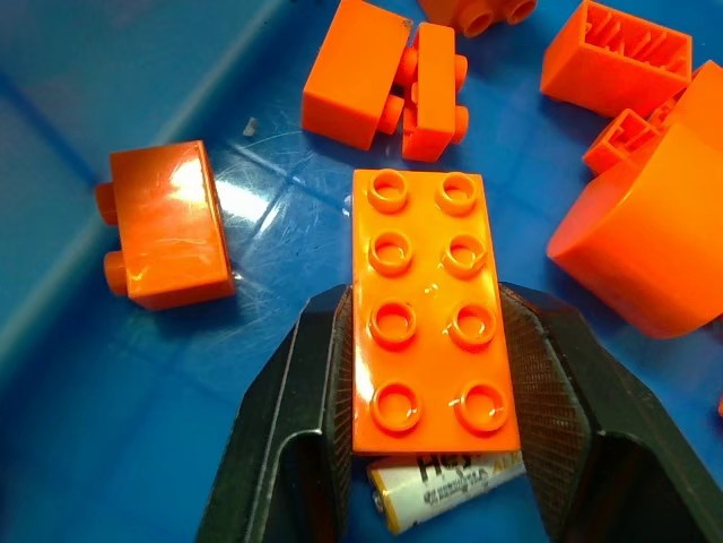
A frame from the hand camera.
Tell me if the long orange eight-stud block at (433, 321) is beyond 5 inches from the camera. Nope
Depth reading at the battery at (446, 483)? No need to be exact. 3 inches
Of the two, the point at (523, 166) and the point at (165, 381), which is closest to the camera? The point at (165, 381)
